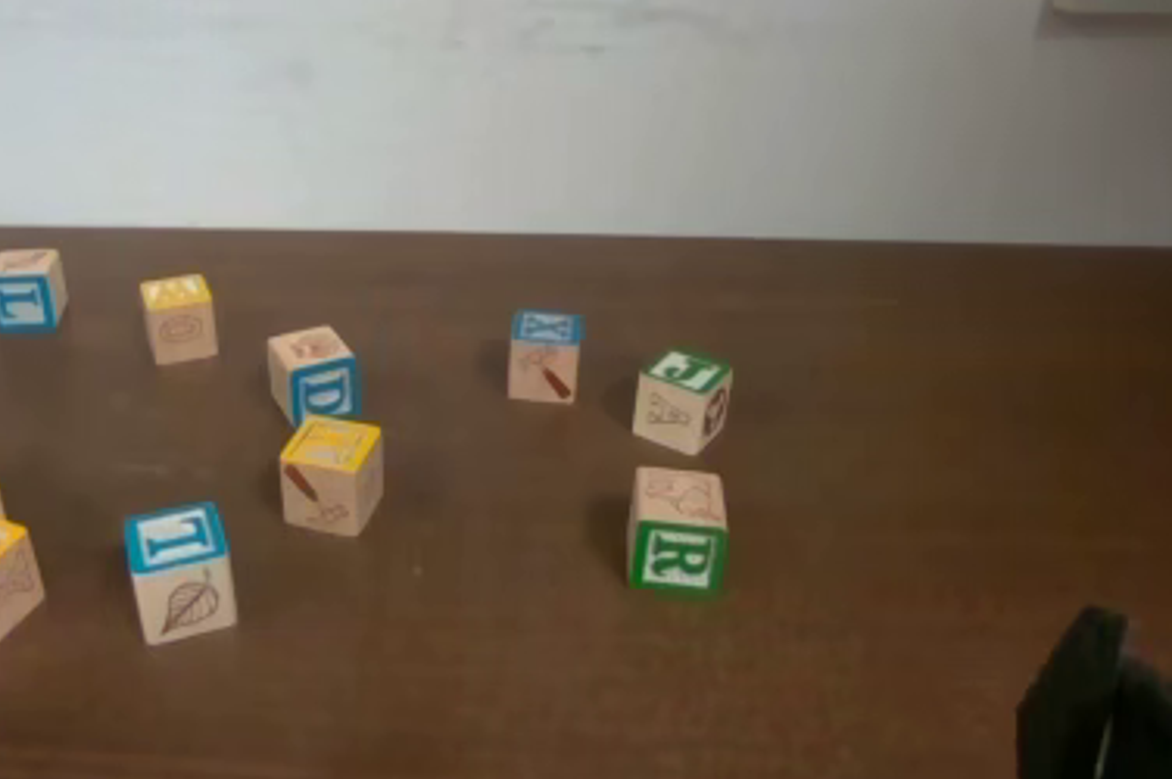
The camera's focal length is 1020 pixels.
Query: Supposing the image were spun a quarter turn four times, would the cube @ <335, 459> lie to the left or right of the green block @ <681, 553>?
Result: left
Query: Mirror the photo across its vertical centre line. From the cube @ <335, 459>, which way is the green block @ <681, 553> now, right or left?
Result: left
